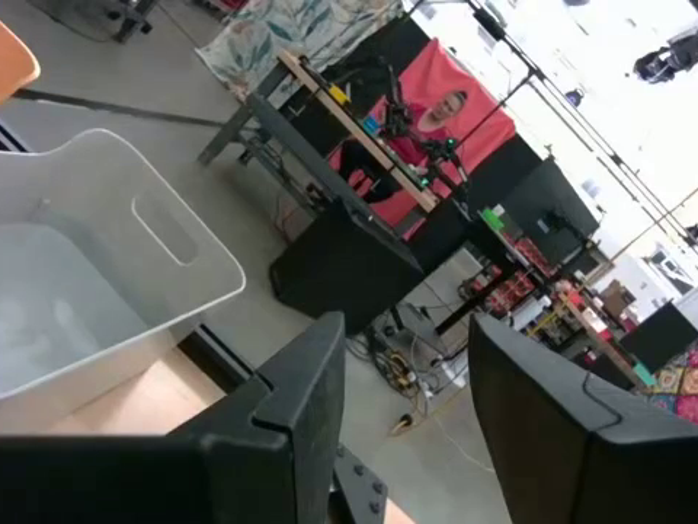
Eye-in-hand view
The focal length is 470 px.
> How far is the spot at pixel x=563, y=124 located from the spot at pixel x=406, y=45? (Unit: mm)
Roughly 1338 mm
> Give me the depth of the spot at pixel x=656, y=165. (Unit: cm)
Roughly 329.0 cm
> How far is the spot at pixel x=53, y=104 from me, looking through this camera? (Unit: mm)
Roughly 2135 mm
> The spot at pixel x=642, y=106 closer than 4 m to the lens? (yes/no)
Yes
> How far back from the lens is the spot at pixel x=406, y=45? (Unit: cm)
Roughly 300.1 cm
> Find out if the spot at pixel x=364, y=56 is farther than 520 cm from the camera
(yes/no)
No
